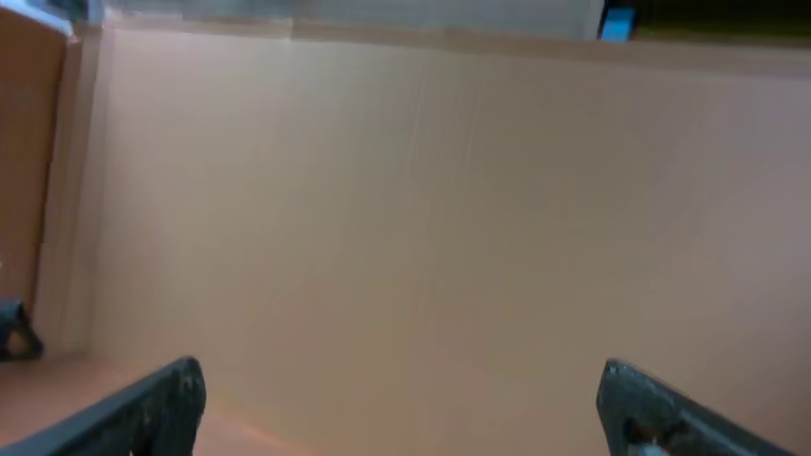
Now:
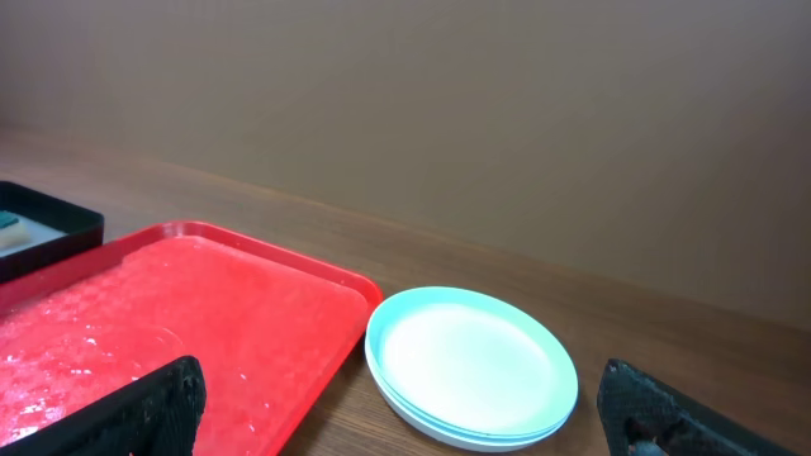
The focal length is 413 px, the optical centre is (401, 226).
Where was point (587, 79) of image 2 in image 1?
[576, 396]
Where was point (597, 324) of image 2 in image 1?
out of view
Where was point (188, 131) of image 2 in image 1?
[235, 384]
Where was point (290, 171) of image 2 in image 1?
[319, 433]
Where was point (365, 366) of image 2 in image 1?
out of view
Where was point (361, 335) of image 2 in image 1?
out of view
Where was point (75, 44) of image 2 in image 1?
[160, 305]
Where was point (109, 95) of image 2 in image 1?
[177, 345]
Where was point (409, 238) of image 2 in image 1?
out of view
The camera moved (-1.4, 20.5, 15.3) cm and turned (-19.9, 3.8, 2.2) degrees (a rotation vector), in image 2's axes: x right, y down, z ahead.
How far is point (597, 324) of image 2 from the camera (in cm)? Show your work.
Same point in image 1: out of view, so can't triangulate
Depth: about 47.6 cm
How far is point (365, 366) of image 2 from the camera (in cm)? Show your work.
Same point in image 1: out of view, so can't triangulate
Depth: about 34.8 cm
